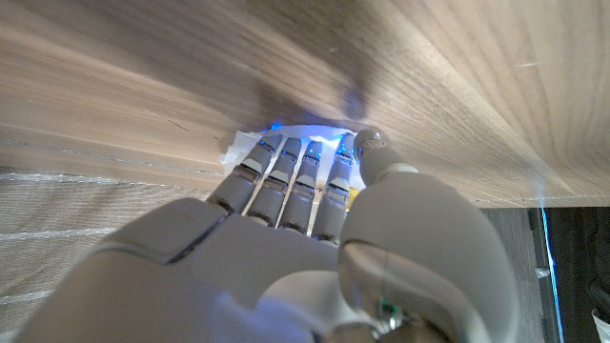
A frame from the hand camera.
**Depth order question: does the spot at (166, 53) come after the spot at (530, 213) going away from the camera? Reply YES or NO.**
NO

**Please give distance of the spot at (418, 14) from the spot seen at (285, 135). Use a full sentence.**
The distance separating the spot at (418, 14) and the spot seen at (285, 135) is roughly 11cm.

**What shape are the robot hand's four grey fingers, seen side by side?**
Long, narrow and segmented

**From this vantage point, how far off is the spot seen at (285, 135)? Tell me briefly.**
The spot seen at (285, 135) is at a depth of 17cm.

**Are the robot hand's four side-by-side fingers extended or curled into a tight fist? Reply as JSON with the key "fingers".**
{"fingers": "extended"}

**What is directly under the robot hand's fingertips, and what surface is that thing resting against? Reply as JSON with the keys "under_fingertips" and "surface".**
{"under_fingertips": "a white, thin-looking item", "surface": "light wood-grain surface"}

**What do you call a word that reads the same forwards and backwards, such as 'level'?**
A word that reads the same in both directions is called a palindrome.

